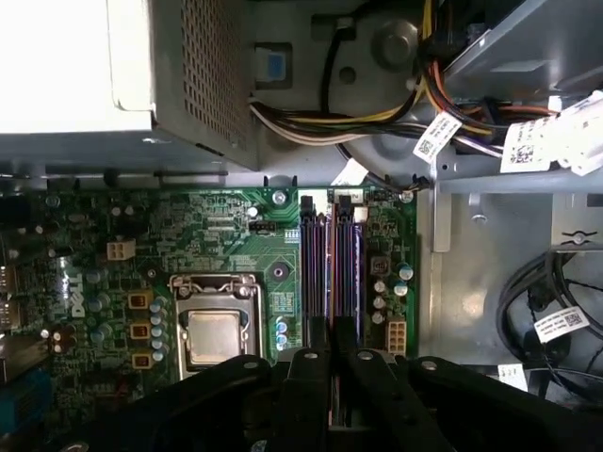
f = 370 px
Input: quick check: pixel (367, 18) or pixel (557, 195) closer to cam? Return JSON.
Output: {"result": "pixel (557, 195)"}
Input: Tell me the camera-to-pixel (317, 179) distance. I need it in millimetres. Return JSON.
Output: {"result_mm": 221}
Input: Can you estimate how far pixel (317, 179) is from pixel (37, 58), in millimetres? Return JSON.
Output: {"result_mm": 163}
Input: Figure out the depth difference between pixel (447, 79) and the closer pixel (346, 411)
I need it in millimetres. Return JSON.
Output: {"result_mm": 41}
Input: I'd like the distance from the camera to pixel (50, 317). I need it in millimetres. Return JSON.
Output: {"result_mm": 223}
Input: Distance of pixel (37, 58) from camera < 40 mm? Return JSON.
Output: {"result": false}
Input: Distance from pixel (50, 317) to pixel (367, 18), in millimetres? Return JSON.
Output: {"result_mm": 258}
